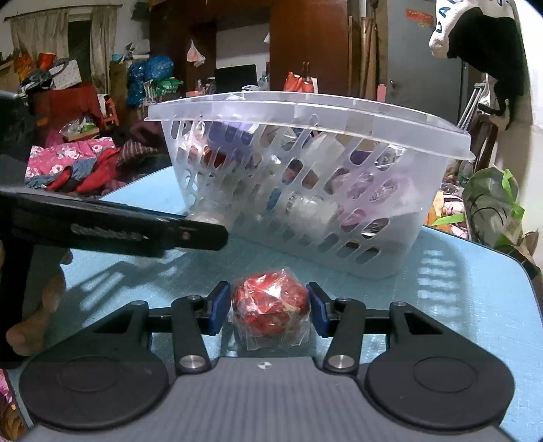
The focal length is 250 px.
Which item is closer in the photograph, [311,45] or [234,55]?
[311,45]

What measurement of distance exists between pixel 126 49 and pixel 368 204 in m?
3.985

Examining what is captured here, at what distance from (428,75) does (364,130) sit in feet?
8.257

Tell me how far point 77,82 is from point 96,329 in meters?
3.414

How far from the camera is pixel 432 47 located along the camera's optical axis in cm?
66.5

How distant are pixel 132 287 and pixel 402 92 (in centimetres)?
256.8

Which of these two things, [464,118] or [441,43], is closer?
[441,43]

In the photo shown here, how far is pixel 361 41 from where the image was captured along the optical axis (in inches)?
72.34

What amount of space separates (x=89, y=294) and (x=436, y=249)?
33.7 centimetres

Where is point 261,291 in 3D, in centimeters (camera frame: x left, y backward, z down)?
(0.4, -11.9, 3.1)

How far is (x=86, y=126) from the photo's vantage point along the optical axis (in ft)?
7.016

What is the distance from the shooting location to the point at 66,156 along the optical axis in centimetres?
115.8

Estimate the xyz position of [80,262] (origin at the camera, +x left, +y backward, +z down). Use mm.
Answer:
(190, -201, 36)

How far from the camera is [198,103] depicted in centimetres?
17.2

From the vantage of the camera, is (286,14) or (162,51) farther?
(162,51)

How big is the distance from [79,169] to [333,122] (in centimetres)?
117.8

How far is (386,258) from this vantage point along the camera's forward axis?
18.2cm

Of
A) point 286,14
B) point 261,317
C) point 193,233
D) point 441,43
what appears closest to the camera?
point 261,317

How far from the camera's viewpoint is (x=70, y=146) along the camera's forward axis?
4.215ft

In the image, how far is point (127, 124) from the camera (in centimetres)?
280.6

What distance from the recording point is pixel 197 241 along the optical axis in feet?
0.475

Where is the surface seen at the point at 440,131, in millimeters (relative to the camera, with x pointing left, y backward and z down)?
(-92, -106, -51)

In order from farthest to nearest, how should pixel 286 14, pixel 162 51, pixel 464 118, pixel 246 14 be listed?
pixel 162 51, pixel 246 14, pixel 286 14, pixel 464 118
